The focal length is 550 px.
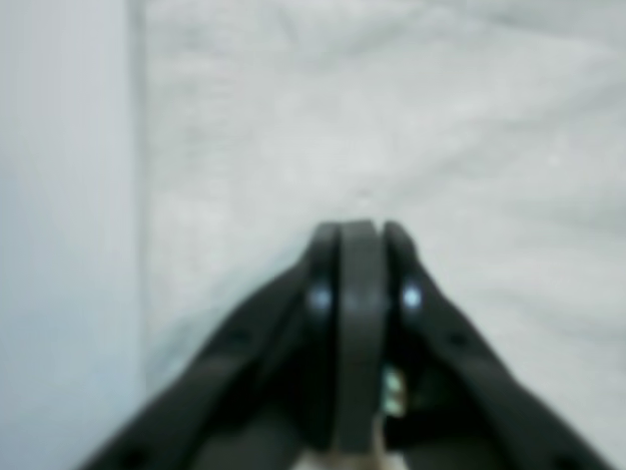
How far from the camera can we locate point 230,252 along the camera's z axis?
137mm

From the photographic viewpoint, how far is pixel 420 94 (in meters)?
0.138

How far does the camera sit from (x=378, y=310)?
9.5 cm

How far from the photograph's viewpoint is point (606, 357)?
0.147 meters

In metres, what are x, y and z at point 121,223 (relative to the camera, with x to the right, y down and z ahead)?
(-0.041, -0.002, 0.122)

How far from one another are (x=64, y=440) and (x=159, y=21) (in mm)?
98

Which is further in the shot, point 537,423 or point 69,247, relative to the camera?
point 69,247

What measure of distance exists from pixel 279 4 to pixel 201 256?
0.061 m

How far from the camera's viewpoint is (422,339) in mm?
88

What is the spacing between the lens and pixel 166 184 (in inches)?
5.14

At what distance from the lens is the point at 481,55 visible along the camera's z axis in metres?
0.137

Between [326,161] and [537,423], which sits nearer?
[537,423]

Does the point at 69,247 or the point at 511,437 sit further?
the point at 69,247

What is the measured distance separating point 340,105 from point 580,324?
8.9 centimetres

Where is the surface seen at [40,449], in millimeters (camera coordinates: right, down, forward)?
(-64, 51, 127)

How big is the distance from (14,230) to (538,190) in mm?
126

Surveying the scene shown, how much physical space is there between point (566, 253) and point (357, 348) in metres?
0.080

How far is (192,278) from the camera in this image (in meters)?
0.133

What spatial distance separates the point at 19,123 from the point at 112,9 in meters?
0.030

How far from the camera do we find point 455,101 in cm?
13.9

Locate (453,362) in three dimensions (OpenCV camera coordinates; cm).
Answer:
(2.1, 1.9, 8.0)
